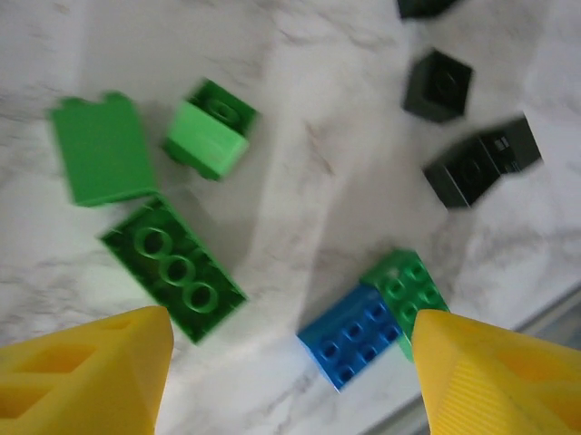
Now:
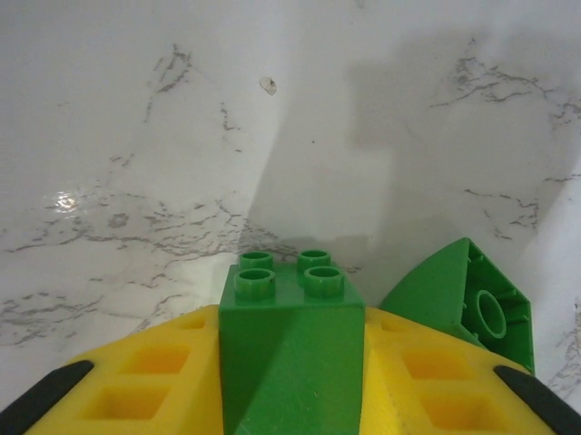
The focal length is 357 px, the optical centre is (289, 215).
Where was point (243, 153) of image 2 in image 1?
[53, 51]
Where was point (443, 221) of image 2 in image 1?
[199, 79]
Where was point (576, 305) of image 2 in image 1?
[304, 122]
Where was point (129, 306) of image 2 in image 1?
out of view
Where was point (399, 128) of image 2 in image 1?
[153, 26]
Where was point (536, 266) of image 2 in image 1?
[270, 100]
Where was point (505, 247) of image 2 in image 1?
[245, 91]
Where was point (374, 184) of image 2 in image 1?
[146, 61]
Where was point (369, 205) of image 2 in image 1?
[147, 74]
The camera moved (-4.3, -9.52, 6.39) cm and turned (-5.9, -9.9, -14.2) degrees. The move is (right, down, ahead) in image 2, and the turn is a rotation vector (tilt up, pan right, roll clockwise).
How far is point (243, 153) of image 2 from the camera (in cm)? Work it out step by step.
Match in image 1: (53, 51)
Lens distortion: small
Corrected for the turn = (53, 51) rotated by (5.9, 9.9, 14.2) degrees = (171, -25)
Parallax in y = -25 - 153 = -178 px
Pixels from centre = -25 - 215 = -240 px
Depth = (focal length × move down - pixels from centre × move ahead) / parallax = (357 × (-9.52) - (-240) × 6.39) / (-178) = (-3398.64 - (-1533.6)) / (-178) = -1865.04 / (-178) = 10.5 cm
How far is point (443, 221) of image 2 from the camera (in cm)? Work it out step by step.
Match in image 1: (199, 79)
Lens distortion: small
Corrected for the turn = (199, 79) rotated by (5.9, 9.9, 14.2) degrees = (300, 27)
Parallax in y = 27 - 221 = -194 px
Pixels from centre = 27 - 215 = -188 px
Depth = (focal length × move down - pixels from centre × move ahead) / parallax = (357 × (-9.52) - (-188) × 6.39) / (-194) = (-3398.64 - (-1201.32)) / (-194) = -2197.32 / (-194) = 11.3 cm
